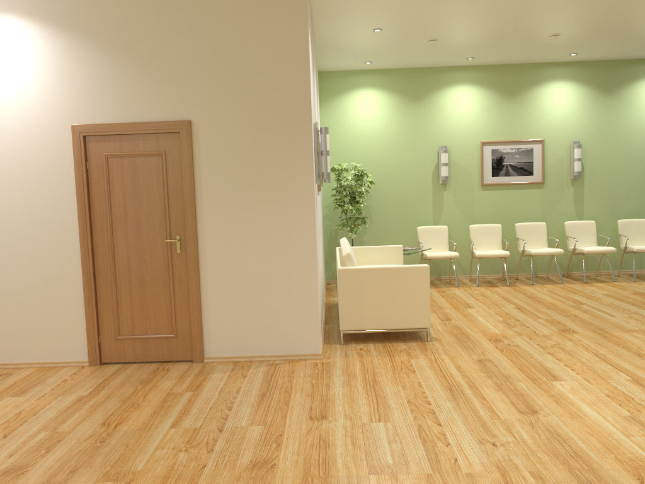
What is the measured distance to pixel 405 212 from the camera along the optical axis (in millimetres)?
8911

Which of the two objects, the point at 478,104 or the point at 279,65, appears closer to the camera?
the point at 279,65

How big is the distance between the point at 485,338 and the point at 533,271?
329 centimetres

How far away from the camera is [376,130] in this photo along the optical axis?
347 inches

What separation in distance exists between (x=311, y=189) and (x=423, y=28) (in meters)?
3.02

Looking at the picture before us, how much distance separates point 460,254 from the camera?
29.4ft

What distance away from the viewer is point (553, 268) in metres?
8.95

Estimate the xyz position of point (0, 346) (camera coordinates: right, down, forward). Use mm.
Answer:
(-2877, 931, 4987)

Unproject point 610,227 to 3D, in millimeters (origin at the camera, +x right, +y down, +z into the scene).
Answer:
(4580, -235, 8877)

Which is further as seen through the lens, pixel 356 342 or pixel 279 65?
pixel 356 342

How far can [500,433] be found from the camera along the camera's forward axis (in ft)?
10.9

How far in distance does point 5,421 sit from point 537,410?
354 cm

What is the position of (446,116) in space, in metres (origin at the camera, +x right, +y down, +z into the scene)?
(1.95, -1.97, 8.77)

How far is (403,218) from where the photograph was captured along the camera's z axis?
8.92 m

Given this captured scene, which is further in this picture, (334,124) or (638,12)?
(334,124)

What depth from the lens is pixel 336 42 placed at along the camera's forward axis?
7.08 meters

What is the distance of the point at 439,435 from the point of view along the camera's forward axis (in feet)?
10.9

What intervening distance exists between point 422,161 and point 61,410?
21.2 feet

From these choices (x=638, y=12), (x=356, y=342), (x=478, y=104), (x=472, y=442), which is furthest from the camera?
(x=478, y=104)

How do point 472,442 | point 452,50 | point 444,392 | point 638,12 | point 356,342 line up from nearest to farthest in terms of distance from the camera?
point 472,442 < point 444,392 < point 356,342 < point 638,12 < point 452,50

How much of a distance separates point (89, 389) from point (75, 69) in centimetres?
267

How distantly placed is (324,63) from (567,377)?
18.7ft

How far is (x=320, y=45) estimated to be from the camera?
23.5ft
